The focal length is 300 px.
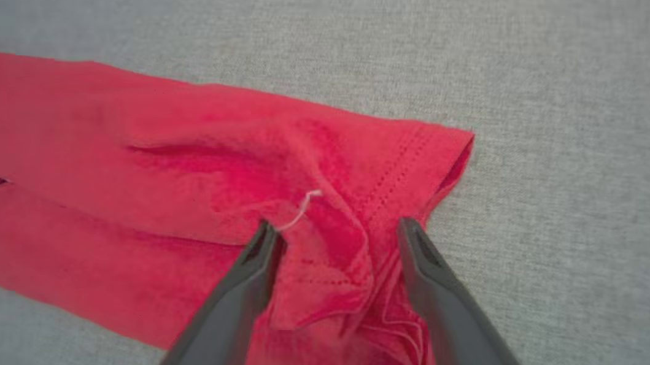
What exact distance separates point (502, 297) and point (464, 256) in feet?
0.066

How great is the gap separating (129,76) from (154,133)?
0.201 ft

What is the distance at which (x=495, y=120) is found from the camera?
5.21 inches

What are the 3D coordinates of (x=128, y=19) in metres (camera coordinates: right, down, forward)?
(-0.140, -0.117, 0.217)

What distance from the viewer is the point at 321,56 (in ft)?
0.541

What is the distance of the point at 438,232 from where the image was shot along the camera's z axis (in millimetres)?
124

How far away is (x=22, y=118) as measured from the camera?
0.181 metres

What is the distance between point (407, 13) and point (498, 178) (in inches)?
3.91

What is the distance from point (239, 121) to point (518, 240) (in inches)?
4.99

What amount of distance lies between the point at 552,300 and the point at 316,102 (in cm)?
13.2

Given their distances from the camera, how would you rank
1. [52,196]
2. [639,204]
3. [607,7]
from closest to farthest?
[639,204] < [607,7] < [52,196]

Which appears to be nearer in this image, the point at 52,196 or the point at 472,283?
the point at 472,283

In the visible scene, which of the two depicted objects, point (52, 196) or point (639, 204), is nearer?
point (639, 204)

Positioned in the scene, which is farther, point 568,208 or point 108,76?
point 108,76

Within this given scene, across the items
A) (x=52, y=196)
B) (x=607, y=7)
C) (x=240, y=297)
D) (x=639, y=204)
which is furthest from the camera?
(x=52, y=196)

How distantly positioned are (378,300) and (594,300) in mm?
79

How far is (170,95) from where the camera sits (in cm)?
15.8

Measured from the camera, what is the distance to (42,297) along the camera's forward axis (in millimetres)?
163

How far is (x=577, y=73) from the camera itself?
0.431ft

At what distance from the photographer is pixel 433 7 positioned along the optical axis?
0.160 metres

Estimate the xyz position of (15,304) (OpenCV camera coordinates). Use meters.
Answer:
(-0.192, 0.075, 0.177)

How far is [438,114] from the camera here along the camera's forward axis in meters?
0.139

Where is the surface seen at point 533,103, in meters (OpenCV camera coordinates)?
(0.091, -0.035, 0.131)
